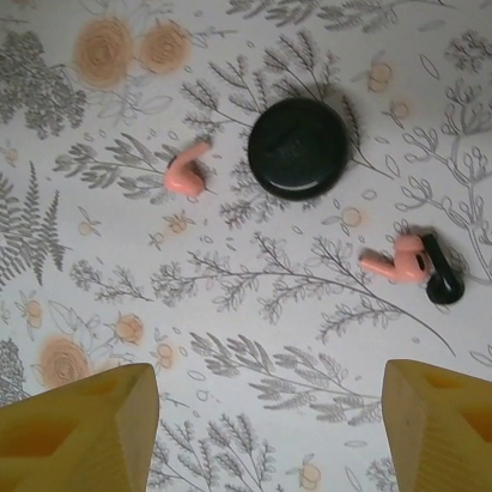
Question: If a cover slid in from the right edge of the image, would the pink earbud located at x=182, y=181 be hidden before or after the black round disc located at x=299, y=139?
Answer: after

Question: Which gripper side, right or left, should face the pink earbud located at x=182, y=181 for a sideways push, as the camera sees it?
Answer: left

